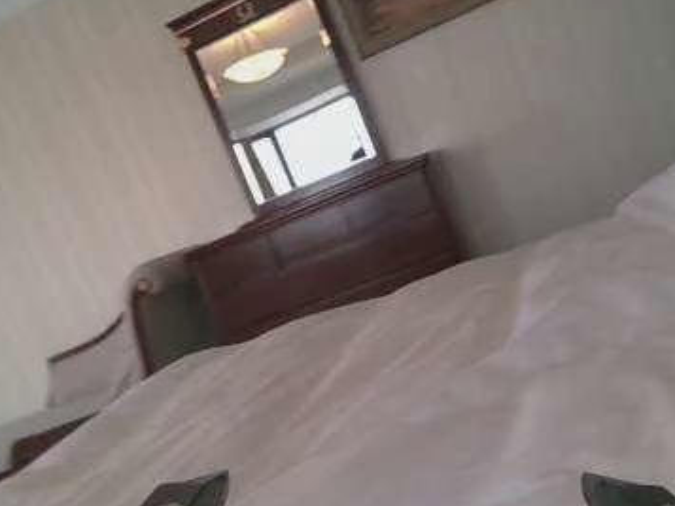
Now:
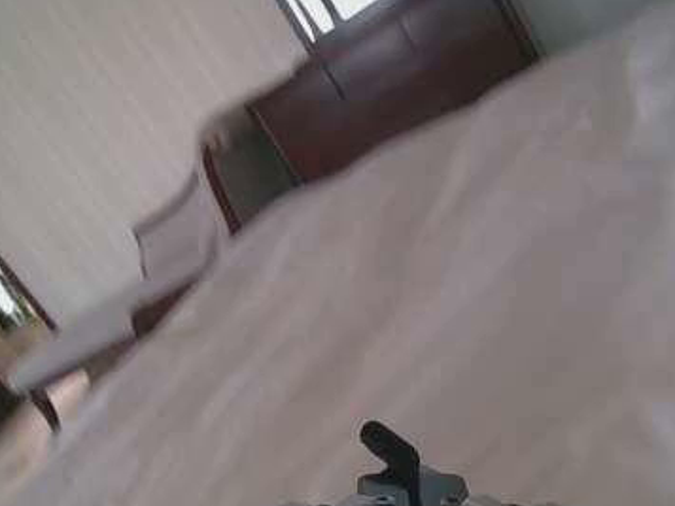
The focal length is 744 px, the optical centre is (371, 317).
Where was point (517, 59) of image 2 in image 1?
[448, 258]
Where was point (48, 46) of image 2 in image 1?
[5, 171]
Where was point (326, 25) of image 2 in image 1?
[277, 197]
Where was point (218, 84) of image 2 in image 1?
[164, 233]
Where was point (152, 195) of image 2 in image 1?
[76, 329]
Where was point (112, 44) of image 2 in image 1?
[68, 180]
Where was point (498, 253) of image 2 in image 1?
[350, 446]
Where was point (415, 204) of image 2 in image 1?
[300, 382]
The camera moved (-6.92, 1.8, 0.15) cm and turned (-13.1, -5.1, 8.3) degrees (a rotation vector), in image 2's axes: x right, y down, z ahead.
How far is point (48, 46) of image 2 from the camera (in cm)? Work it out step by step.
Match in image 1: (5, 171)
Lens distortion: small
Corrected for the turn = (5, 171) rotated by (13.1, 5.1, -8.3) degrees = (34, 46)
Disparity in x = 34 − 48 = -14 px
Pixels from centre = 34 − 371 = -337 px
Depth = (focal length × move right − pixels from centre × move ahead) ÷ disparity = (744 × (-6.92) − (-337) × 0.15) ÷ (-14) = (-5148.48 − (-50.55)) ÷ (-14) = -5097.93 ÷ (-14) = 364.1 cm
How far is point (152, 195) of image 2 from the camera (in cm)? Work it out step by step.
Match in image 1: (76, 329)
Lens distortion: small
Corrected for the turn = (76, 329) rotated by (13.1, 5.1, -8.3) degrees = (139, 197)
Disparity in x = 139 − 152 = -13 px
Pixels from centre = 139 − 371 = -232 px
Depth = (focal length × move right − pixels from centre × move ahead) ÷ disparity = (744 × (-6.92) − (-232) × 0.15) ÷ (-13) = (-5148.48 − (-34.8)) ÷ (-13) = -5113.68 ÷ (-13) = 393.4 cm
